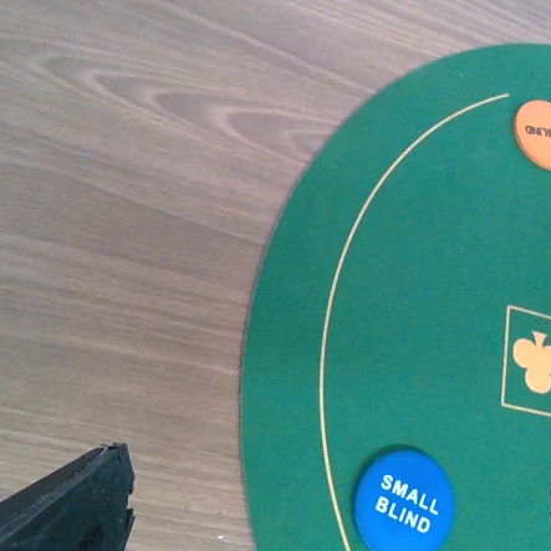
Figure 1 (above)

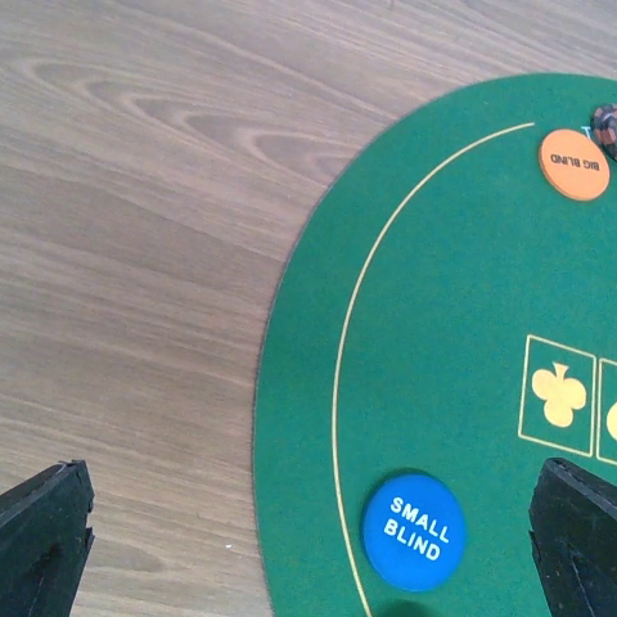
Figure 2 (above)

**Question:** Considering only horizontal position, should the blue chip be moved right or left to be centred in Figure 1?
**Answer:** left

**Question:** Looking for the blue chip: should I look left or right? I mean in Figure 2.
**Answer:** right

